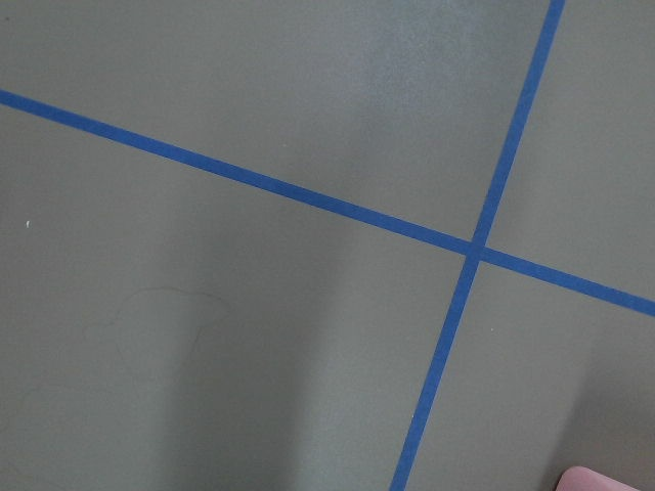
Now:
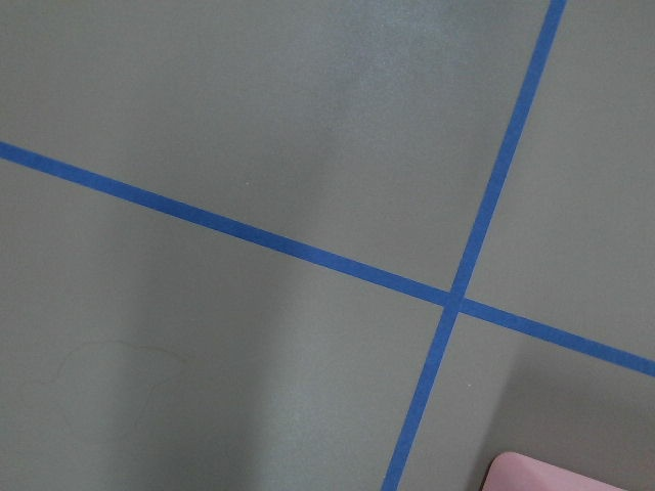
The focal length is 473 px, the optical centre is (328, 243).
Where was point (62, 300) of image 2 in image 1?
[121, 250]
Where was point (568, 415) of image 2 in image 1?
[588, 359]
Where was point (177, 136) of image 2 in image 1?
[223, 104]
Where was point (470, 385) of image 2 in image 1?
[492, 329]
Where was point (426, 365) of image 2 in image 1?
[450, 310]
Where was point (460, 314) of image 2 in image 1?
[481, 262]
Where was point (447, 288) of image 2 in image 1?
[469, 239]
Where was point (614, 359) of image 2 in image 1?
[632, 305]
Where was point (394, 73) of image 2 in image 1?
[416, 44]
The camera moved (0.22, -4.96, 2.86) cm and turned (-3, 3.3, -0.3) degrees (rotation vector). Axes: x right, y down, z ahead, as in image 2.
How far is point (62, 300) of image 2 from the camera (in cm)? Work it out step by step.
Same point in image 1: (121, 250)
Lens distortion: small
Without the rotation = (121, 250) rotated by (3, -3.3, 0.3) degrees = (88, 224)
Shift in y = 224 − 300 = -76 px
Pixels from centre = 224 − 243 = -19 px
Depth = (focal length × move down − pixels from centre × move ahead) / shift = (473 × (-4.96) − (-19) × 2.86) / (-76) = (-2346.08 − (-54.34)) / (-76) = -2291.74 / (-76) = 30.2 cm
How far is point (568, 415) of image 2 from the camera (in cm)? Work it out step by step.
Same point in image 1: (588, 359)
Lens distortion: small
Without the rotation = (588, 359) rotated by (3, -3.3, 0.3) degrees = (550, 331)
Shift in y = 331 − 415 = -84 px
Pixels from centre = 331 − 243 = 88 px
Depth = (focal length × move down − pixels from centre × move ahead) / shift = (473 × (-4.96) − 88 × 2.86) / (-84) = (-2346.08 − 251.68) / (-84) = -2597.76 / (-84) = 30.9 cm
